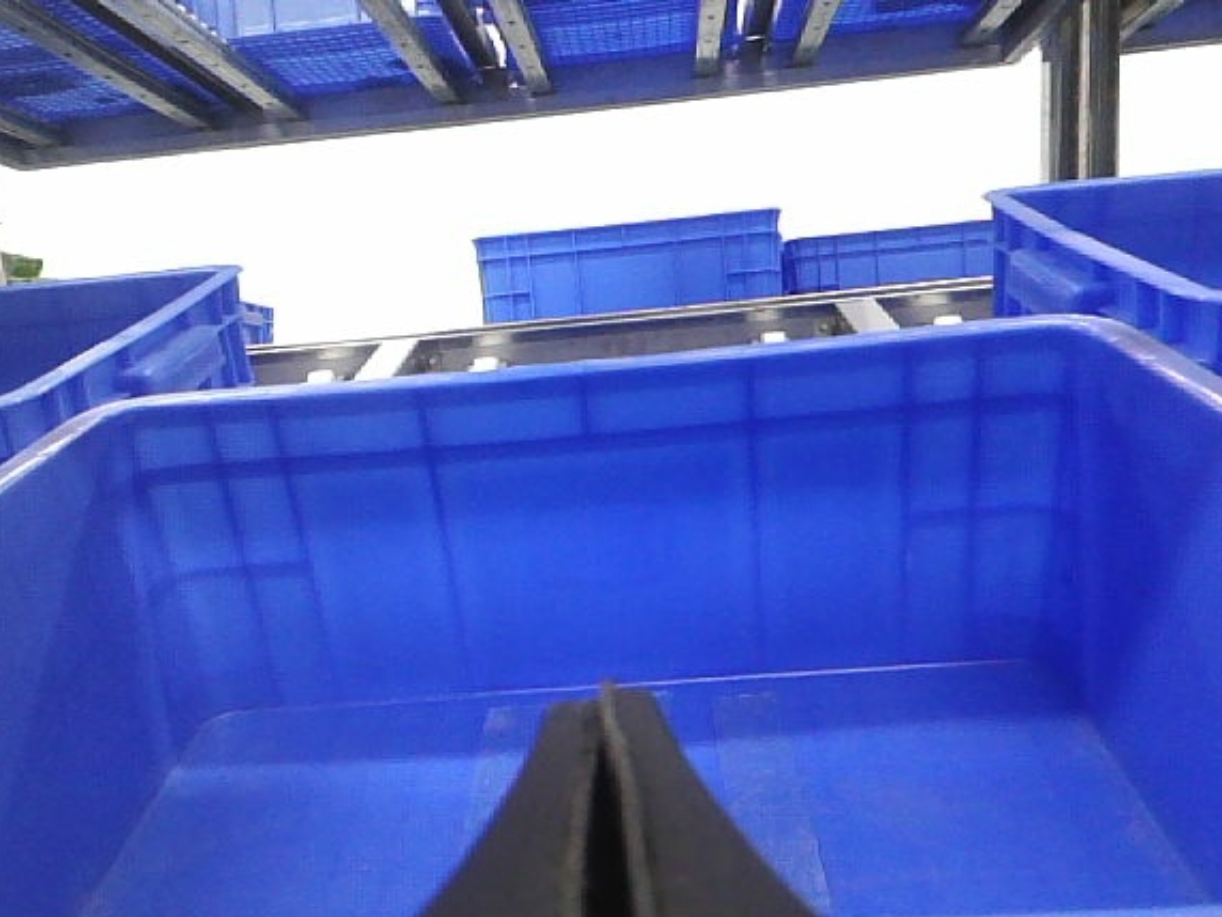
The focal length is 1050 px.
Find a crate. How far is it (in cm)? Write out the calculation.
Location: (712, 257)
Edge pixels: (481, 282), (780, 251)
Apparent span = √((780 − 481)² + (282 − 251)²) = 301 px
True span ≈ 42.2 cm
Distance = focal length × true span ÷ apparent span = 1050 × 42.2 ÷ 301 = 147.2 cm
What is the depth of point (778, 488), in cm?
45.5
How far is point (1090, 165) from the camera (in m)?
1.751
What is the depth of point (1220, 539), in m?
0.338
